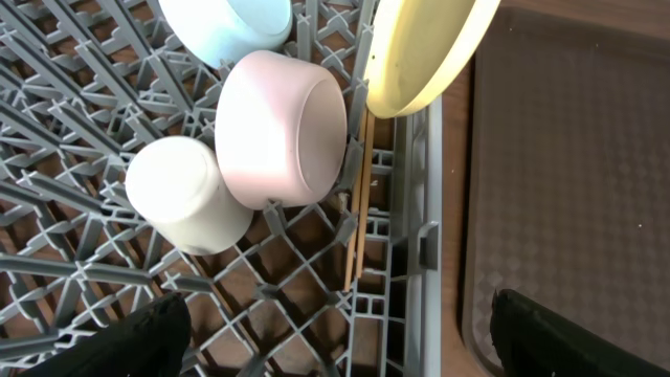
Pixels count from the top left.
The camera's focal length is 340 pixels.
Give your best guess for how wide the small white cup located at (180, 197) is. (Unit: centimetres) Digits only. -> 5.3
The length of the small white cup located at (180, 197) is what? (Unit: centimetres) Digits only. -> 9.7
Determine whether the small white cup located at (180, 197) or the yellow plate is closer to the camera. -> small white cup
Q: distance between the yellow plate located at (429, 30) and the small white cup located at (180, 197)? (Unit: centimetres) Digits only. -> 22.8
